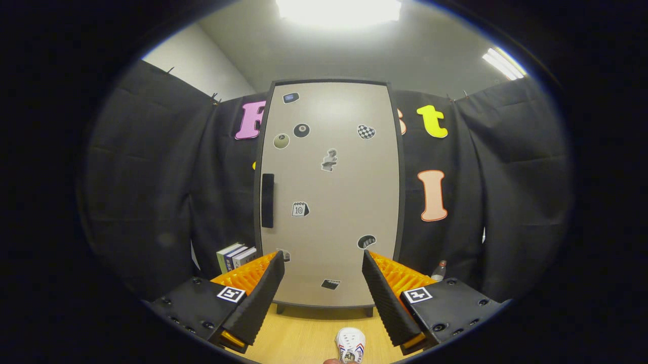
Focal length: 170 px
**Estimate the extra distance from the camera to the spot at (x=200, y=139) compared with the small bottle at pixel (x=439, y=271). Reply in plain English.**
The distance from the camera to the spot at (x=200, y=139) exceeds that to the small bottle at pixel (x=439, y=271) by 308 millimeters.

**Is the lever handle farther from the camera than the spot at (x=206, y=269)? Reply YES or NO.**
This photo doesn't show any lever handle.

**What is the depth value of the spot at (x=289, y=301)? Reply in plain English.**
From the lens, the spot at (x=289, y=301) is about 414 millimeters away.

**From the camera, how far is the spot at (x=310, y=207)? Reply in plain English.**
The estimated depth of the spot at (x=310, y=207) from the camera is 394 millimeters.

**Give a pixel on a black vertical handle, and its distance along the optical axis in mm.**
(x=267, y=200), 386 millimeters

